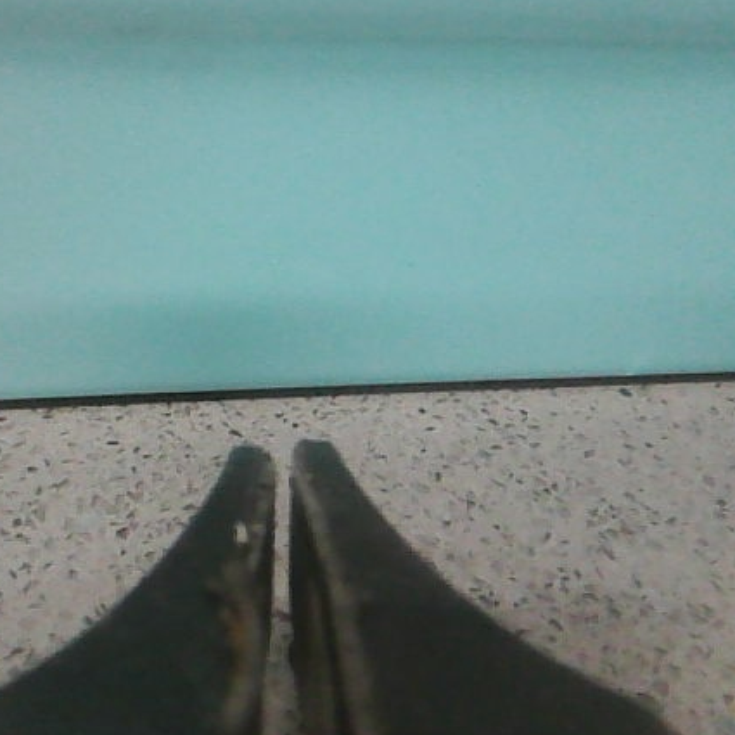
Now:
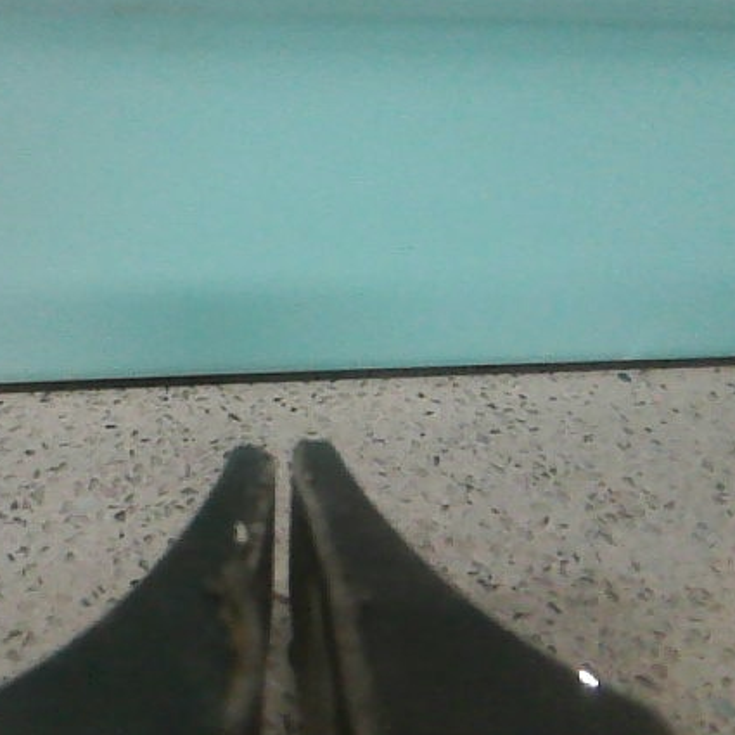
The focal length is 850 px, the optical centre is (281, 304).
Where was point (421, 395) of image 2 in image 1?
[422, 410]
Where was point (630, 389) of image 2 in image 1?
[631, 405]
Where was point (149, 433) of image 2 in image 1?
[151, 449]
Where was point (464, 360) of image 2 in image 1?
[465, 376]
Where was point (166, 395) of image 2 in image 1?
[168, 411]
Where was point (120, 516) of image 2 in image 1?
[121, 532]
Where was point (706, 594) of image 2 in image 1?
[708, 610]
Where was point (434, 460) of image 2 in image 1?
[436, 476]
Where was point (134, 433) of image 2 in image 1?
[136, 449]
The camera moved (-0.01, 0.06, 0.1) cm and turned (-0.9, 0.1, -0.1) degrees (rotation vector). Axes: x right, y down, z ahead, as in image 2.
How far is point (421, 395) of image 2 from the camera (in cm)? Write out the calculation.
In image 1: (422, 410)
Lens distortion: small
Without the rotation = (422, 410) rotated by (0.9, -0.1, 0.1) degrees = (420, 397)
Parallax in y = 397 - 395 = 2 px, too small to triangulate
Estimated depth ≈ 20.4 cm
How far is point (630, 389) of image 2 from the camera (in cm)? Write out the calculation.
In image 1: (631, 405)
Lens distortion: small
Without the rotation = (631, 405) rotated by (0.9, -0.1, 0.1) degrees = (628, 392)
Parallax in y = 392 - 389 = 3 px, too small to triangulate
Estimated depth ≈ 21.4 cm
